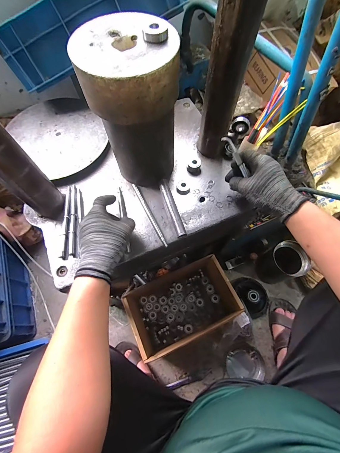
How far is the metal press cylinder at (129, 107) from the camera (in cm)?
38.8
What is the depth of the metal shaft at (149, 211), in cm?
46.1
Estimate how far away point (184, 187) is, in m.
0.482
